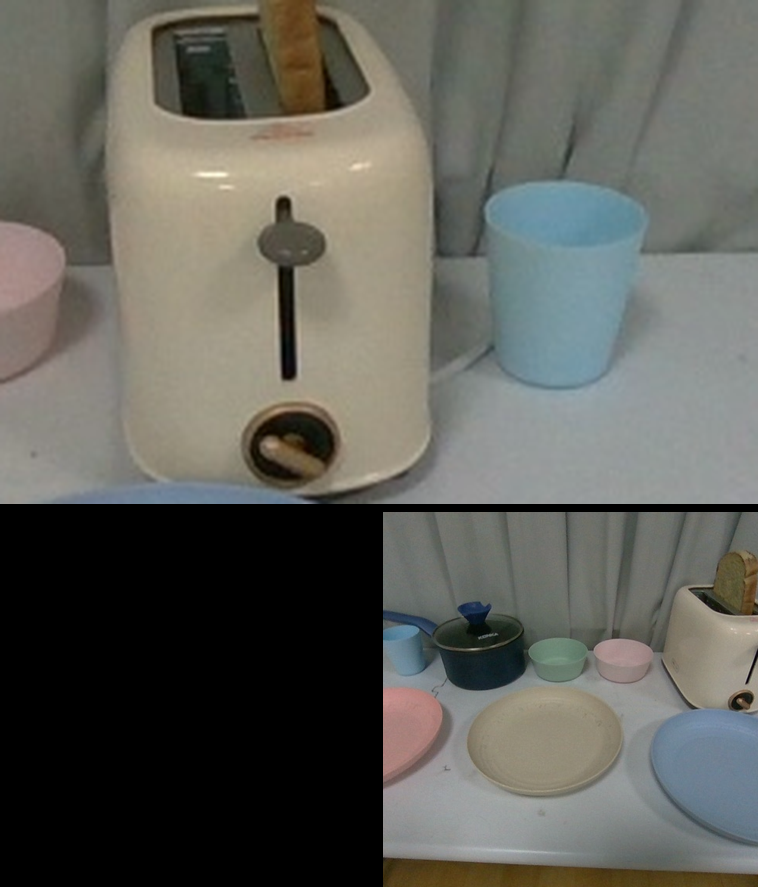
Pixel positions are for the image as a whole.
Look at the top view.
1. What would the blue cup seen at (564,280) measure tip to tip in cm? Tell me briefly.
The length of the blue cup seen at (564,280) is about 10.5 cm.
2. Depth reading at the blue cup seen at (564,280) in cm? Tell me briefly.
The distance between the lens and the blue cup seen at (564,280) is 57.0 cm.
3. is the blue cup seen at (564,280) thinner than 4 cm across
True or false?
false
